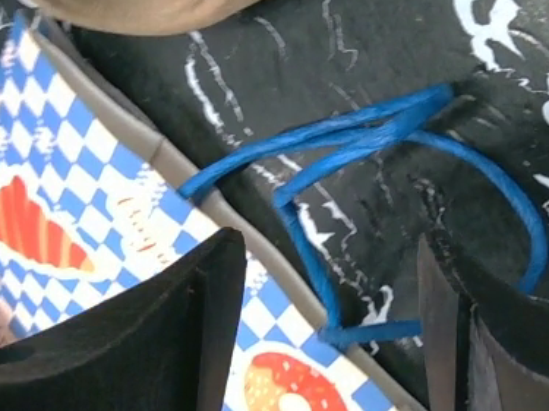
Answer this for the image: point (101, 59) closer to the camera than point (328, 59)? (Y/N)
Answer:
N.
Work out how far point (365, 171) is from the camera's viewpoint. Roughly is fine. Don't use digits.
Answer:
Twenty centimetres.
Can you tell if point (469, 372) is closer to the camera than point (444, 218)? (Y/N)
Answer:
Y.
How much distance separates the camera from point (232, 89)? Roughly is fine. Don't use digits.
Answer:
Twenty-two centimetres.
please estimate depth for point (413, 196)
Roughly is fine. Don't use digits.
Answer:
Nineteen centimetres.
